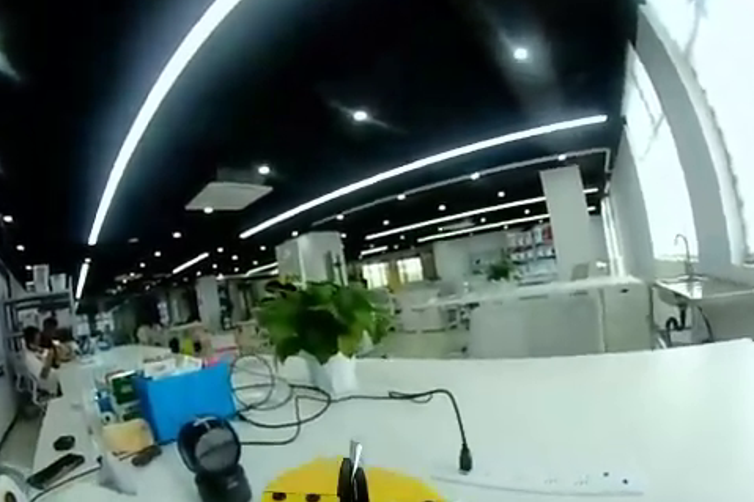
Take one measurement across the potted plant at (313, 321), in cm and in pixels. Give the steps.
Physical size ~ 26.9 cm
Endpoints: (271, 298), (359, 347)
Size in pixels = sqrt((359 - 271)**2 + (347 - 298)**2) = 101 px
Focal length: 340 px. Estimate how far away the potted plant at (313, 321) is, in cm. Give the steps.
Distance = focal length * physical size / size in pixels = 340 * 26.9 / 101 = 90.6 cm
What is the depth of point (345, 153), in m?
3.79
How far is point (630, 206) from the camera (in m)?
3.51
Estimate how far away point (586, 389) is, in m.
0.57
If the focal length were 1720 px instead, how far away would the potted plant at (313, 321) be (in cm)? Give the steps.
Distance = focal length * physical size / size in pixels = 1720 * 26.9 / 101 = 458.1 cm
